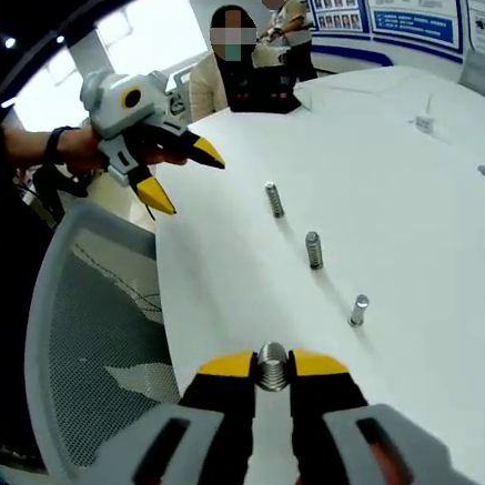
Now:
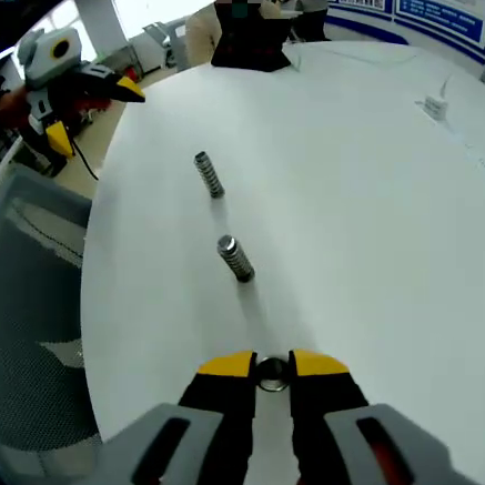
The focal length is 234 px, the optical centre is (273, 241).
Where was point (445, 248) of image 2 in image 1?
[449, 227]
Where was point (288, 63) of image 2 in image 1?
[299, 104]
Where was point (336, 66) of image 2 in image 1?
[339, 101]
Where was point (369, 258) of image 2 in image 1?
[397, 241]
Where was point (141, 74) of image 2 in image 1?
hidden
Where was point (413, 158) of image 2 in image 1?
[414, 168]
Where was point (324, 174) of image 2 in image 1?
[354, 191]
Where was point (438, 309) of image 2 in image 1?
[453, 267]
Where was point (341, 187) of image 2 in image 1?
[367, 198]
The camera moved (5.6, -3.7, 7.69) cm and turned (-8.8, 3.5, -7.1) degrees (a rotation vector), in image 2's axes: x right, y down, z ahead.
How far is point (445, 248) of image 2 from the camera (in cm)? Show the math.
In image 1: (449, 227)
Lens distortion: too large to triangulate
Estimated depth ≈ 18.8 cm
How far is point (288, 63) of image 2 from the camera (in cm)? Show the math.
In image 1: (299, 104)
Lens distortion: too large to triangulate
Estimated depth ≈ 42.5 cm
